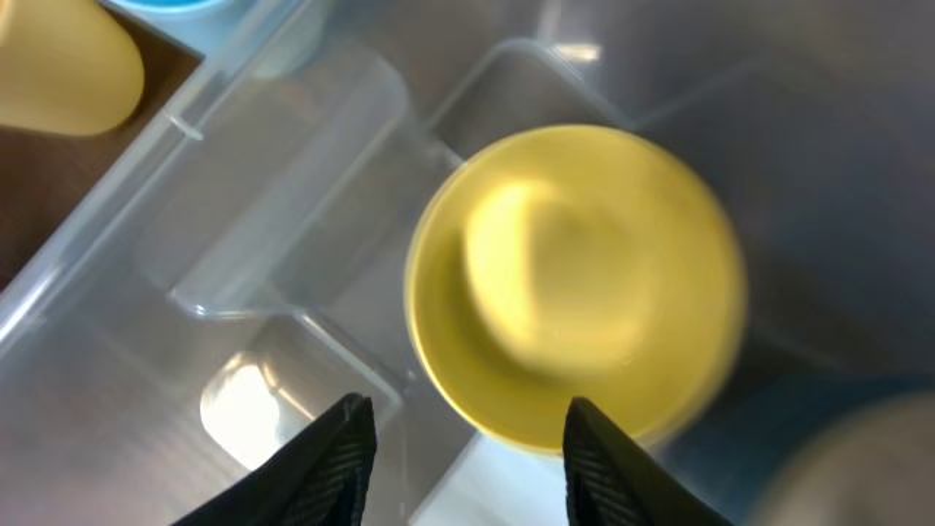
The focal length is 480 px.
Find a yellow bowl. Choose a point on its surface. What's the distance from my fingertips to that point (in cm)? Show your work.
Where the fingertips would meet: at (462, 435), depth ≈ 9.5 cm
Yellow bowl: at (576, 291), depth ≈ 21.9 cm
Ahead = object depth − fingertip depth = 21.9 − 9.5 = 12.4 cm
Right of the fingertips ≈ 5.2 cm
Down from the fingertips ≈ -2.1 cm
Total distance = √(ahead² + right² + down²) = √(12.4² + 5.2² + (-2.1)²) = 13.6 cm
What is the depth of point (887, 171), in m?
0.24
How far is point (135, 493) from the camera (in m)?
0.22
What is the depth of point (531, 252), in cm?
22.2
